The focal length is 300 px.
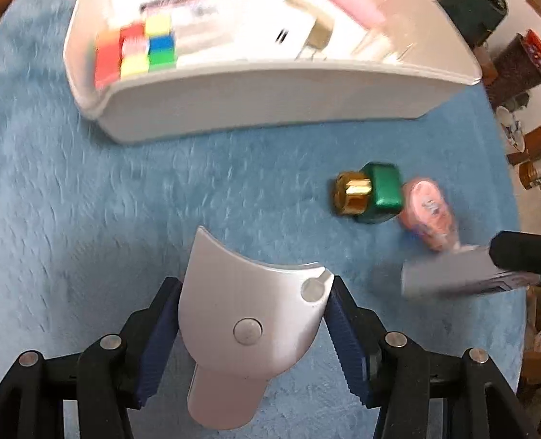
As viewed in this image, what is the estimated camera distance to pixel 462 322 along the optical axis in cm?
23.7

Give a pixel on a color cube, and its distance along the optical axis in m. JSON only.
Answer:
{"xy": [134, 52], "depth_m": 0.165}

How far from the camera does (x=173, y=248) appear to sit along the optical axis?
19.8 centimetres

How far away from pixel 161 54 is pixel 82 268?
0.531ft

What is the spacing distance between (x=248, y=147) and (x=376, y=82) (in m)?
0.113

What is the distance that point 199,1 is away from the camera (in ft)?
0.686

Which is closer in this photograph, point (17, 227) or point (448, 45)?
point (17, 227)

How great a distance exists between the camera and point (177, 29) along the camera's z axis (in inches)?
7.78

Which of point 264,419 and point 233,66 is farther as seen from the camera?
point 264,419

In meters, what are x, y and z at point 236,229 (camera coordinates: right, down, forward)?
(-0.024, 0.007, 0.211)

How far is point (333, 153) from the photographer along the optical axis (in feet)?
0.795

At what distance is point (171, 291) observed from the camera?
0.103 metres

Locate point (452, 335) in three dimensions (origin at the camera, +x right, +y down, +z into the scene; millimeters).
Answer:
(177, 113, 232)

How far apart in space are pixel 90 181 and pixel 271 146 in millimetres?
146

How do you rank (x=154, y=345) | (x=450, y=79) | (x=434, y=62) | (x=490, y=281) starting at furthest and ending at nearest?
(x=434, y=62)
(x=450, y=79)
(x=490, y=281)
(x=154, y=345)

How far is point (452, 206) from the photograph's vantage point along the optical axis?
26.2 cm

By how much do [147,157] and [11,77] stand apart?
196mm

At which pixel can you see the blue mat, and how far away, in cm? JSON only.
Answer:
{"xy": [57, 223], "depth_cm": 18.0}

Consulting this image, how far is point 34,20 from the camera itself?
20.3 centimetres
